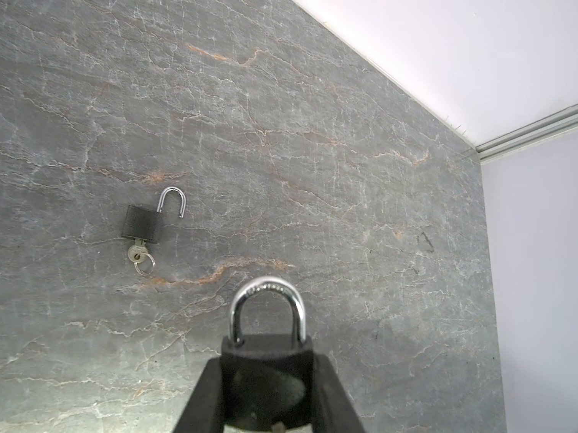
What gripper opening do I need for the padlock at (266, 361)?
Approximately 1.2 inches.
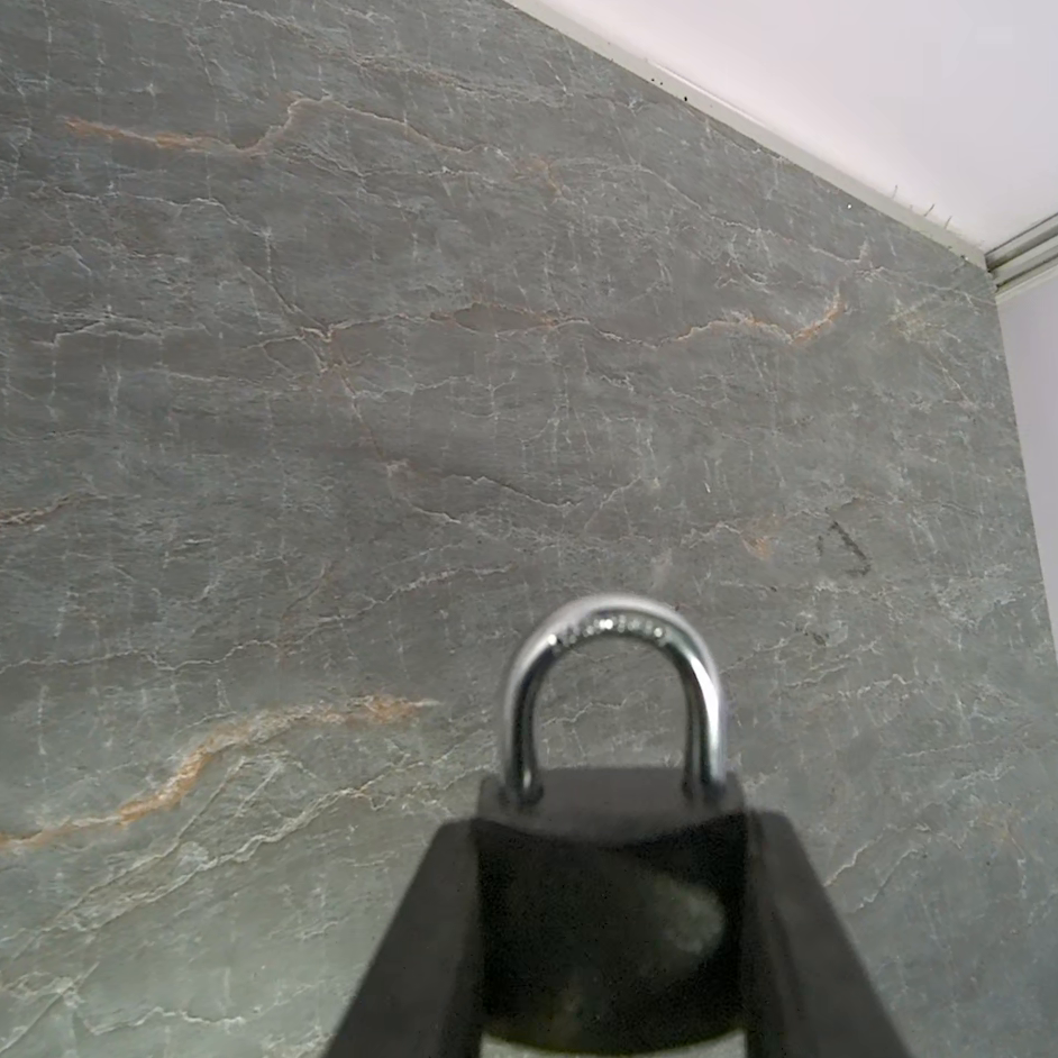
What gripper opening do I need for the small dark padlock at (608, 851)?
Approximately 1.2 inches.
